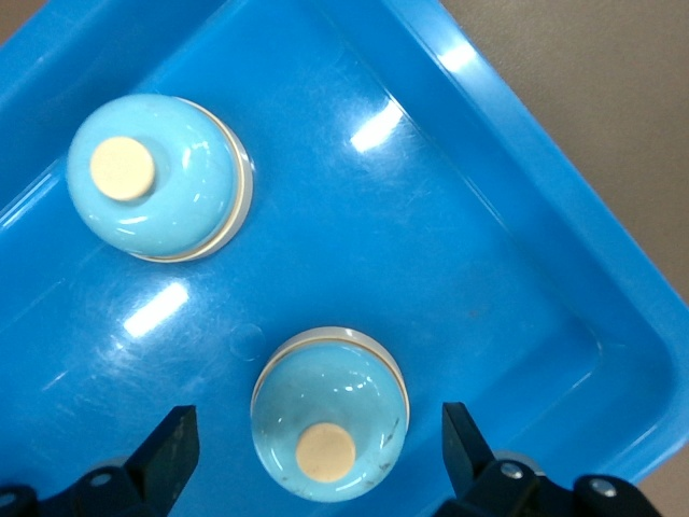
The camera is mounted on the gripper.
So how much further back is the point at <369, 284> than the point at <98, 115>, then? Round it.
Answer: Along the optical axis, the point at <369, 284> is offset behind the point at <98, 115> by 4 centimeters.
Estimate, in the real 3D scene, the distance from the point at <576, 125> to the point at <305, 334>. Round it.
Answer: The actual distance between the point at <576, 125> and the point at <305, 334> is close to 14 centimeters.
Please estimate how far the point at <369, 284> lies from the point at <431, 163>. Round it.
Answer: The distance of the point at <369, 284> from the point at <431, 163> is about 6 centimeters.
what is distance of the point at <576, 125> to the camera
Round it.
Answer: Seen from the camera, the point at <576, 125> lies at a depth of 17 centimeters.
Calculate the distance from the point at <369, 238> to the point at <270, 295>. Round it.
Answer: The estimated distance from the point at <270, 295> to the point at <369, 238> is 5 centimeters.
